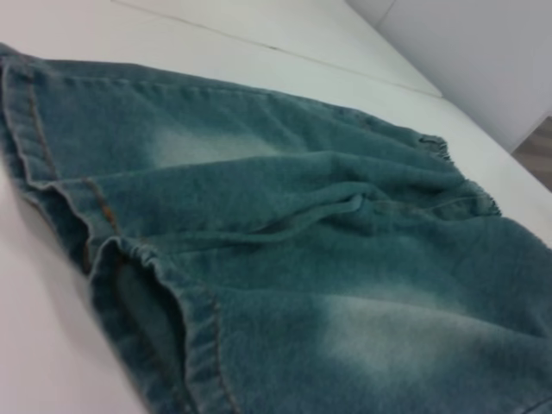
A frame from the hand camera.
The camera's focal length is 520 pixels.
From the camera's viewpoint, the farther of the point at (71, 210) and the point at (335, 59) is the point at (335, 59).
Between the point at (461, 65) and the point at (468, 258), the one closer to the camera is the point at (468, 258).
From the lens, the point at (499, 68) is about 0.96 m away.
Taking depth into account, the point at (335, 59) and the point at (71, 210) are 0.57 m apart.
